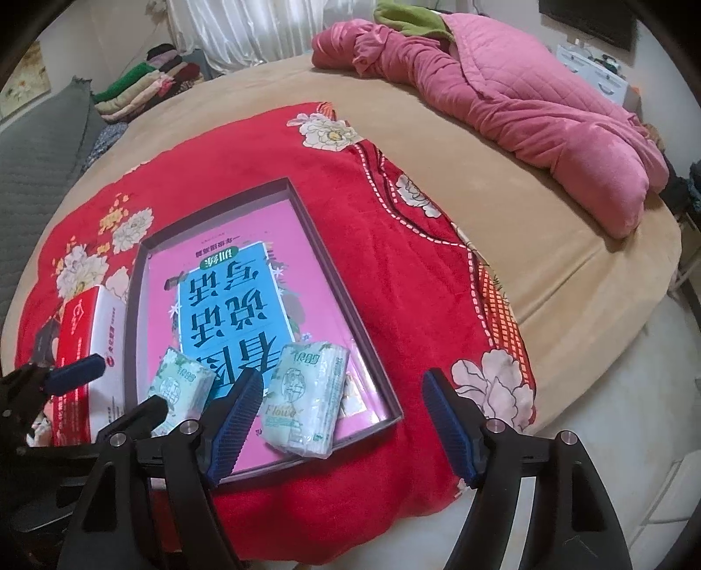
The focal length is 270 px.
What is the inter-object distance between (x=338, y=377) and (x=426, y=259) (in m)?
0.157

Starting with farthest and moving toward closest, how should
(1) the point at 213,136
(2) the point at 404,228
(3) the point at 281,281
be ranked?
(1) the point at 213,136, (2) the point at 404,228, (3) the point at 281,281

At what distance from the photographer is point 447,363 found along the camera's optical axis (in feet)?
0.673

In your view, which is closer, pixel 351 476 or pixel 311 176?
pixel 351 476

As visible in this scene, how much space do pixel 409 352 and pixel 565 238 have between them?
28.3 cm

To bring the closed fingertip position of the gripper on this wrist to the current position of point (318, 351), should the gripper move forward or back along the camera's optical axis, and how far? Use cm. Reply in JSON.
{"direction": "forward", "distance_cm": 4.5}

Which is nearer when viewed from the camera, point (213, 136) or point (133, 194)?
point (133, 194)

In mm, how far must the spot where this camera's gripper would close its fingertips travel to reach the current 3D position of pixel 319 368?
43

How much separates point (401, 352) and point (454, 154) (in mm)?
362

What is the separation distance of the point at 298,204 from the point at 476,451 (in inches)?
11.87

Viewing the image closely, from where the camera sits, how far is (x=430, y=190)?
33.1 cm

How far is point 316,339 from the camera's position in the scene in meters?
0.226

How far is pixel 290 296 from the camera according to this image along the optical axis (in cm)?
25.2

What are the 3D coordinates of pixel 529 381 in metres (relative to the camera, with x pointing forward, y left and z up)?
(0.189, -0.160, -0.071)

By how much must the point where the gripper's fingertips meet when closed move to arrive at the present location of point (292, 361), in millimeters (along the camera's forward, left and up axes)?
(47, 36, -5)

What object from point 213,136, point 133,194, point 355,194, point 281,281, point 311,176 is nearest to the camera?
point 281,281

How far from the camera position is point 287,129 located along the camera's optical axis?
0.423 meters

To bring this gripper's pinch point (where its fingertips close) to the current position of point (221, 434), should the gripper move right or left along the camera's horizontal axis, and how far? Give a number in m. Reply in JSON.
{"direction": "left", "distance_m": 0.040}

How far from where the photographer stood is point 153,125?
0.759 metres

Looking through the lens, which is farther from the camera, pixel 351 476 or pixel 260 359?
pixel 260 359

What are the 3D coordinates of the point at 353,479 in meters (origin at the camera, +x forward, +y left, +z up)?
(0.171, -0.006, -0.134)

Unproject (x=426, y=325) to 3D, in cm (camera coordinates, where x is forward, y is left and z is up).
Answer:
(22.3, -6.9, -2.1)

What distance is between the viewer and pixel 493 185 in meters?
0.330

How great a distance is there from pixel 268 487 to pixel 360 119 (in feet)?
1.986

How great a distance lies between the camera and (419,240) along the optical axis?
27.6 centimetres

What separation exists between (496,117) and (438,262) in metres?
0.349

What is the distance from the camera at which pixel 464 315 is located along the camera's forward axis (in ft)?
0.739
